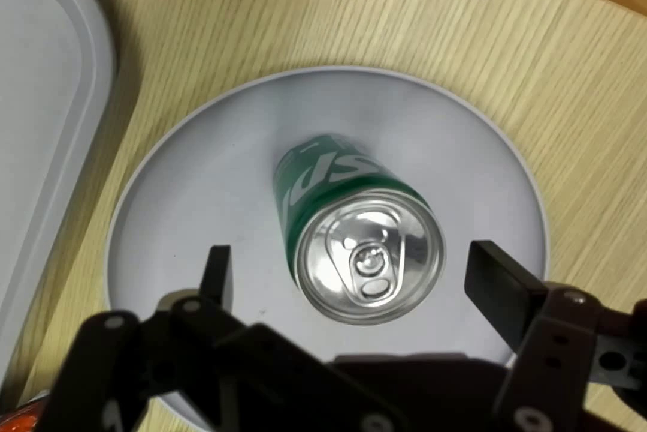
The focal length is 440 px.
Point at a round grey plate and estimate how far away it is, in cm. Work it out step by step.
Location: (195, 204)
Edges: (139, 166), (546, 259)
Size in pixels = sqrt((546 - 139)^2 + (259 - 166)^2) = 417 px
Actual size: about 24.4 cm
Distance from the camera = focal length * actual size / size in pixels = 440 * 24.4 / 417 = 25.7 cm
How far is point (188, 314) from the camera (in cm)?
10.8
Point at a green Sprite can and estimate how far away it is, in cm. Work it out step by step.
Location: (360, 228)
Edges: (287, 262), (419, 194)
Size in pixels = sqrt((419 - 287)^2 + (262 - 194)^2) = 148 px
Actual size: about 5.1 cm
Distance from the camera = focal length * actual size / size in pixels = 440 * 5.1 / 148 = 15.2 cm
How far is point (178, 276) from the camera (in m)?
0.271
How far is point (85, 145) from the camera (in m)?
0.227
